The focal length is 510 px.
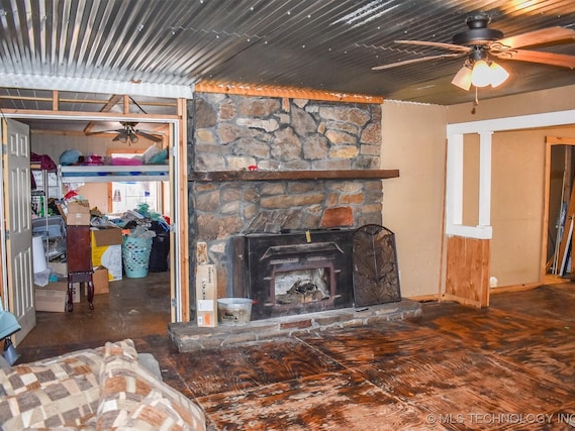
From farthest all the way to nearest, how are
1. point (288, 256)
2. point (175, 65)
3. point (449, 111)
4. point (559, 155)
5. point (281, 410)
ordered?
point (559, 155), point (449, 111), point (288, 256), point (175, 65), point (281, 410)

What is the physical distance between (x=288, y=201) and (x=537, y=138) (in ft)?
12.8

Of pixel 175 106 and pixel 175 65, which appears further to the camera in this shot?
pixel 175 106

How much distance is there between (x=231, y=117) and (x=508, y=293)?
4.31 metres

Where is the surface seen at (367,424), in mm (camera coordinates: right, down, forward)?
(470, 1232, 2994)

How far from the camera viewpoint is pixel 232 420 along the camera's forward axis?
9.97ft

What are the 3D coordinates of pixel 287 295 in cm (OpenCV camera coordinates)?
(0, 80, 508)

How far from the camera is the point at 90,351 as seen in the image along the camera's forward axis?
2.50m

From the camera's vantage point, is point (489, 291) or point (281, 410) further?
point (489, 291)

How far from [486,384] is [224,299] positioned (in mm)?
2357

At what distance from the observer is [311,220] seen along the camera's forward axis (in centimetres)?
536

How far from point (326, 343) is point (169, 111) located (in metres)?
3.71

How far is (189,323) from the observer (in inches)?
184

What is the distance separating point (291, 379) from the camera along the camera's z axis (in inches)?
145

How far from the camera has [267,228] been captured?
16.8 feet

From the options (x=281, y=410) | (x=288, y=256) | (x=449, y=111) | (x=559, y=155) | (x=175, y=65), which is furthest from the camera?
(x=559, y=155)

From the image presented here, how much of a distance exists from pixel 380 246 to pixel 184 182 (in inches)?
87.1

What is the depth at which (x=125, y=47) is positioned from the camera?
351cm

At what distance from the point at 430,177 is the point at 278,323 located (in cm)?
273

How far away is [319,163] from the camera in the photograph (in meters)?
5.39

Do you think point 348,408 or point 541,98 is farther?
point 541,98

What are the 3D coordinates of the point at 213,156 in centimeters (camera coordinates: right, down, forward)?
(-70, -56, 484)

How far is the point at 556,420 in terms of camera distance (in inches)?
121
